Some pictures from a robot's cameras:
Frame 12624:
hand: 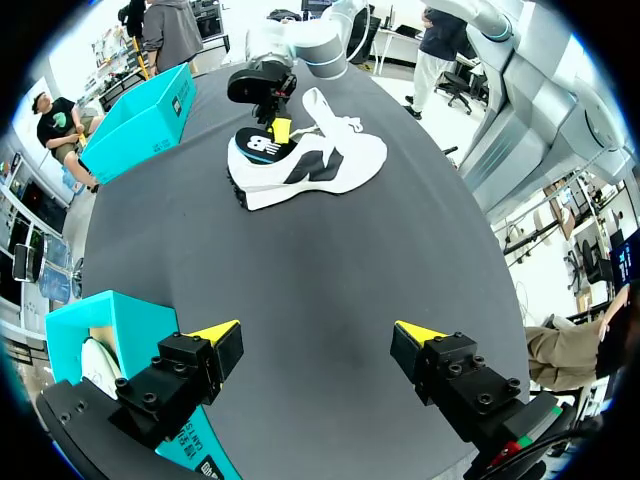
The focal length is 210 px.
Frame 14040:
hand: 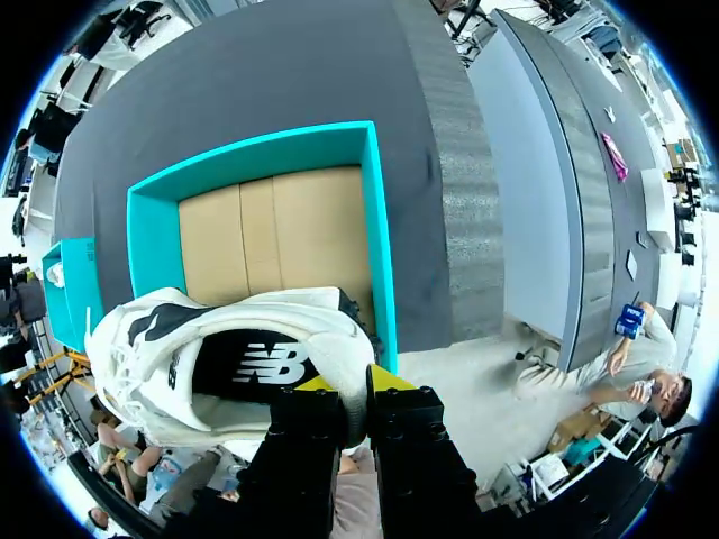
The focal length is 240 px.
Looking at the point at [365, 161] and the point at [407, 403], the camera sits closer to the point at [407, 403].
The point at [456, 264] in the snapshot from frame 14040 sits 393 mm from the camera.
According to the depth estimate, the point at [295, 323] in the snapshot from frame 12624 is 282 mm from the camera.
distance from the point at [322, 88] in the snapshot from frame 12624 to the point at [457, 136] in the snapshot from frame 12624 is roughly 2072 mm
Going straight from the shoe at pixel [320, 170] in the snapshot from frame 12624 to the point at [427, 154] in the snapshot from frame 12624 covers 309 mm.
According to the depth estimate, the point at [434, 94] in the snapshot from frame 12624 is 2156 mm from the camera.
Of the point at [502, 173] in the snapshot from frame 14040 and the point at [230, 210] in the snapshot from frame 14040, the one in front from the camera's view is the point at [230, 210] in the snapshot from frame 14040.
